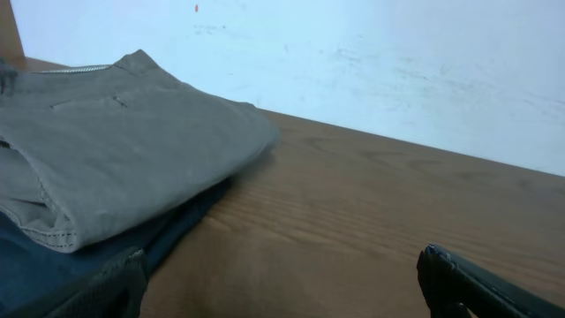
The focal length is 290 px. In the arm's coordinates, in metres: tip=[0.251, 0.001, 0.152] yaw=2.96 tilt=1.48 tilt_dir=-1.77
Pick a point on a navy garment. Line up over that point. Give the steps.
Navy garment: at (38, 268)
Spot straight below the gripper: below the picture
Offset right in the picture ≈ -0.127 m
Offset up in the picture ≈ 0.046 m
Picture right, in the arm's axes = (cos(yaw), sin(yaw)) = (cos(2.96), sin(2.96)) = (-0.984, 0.181)
Picture up, in the arm's axes = (-sin(yaw), cos(yaw)) = (-0.181, -0.984)
Move = offset right × picture right + offset up × picture up = -0.127 × (-0.984, 0.181) + 0.046 × (-0.181, -0.984) = (0.117, -0.068) m
Goal = tip + move = (0.251, 0.001) + (0.117, -0.068) = (0.368, -0.067) m
Length of the move = √(0.117² + (-0.068)²) = 0.135 m
Already lined up (within 0.02 m)? 0.135 ≥ 0.02, so no
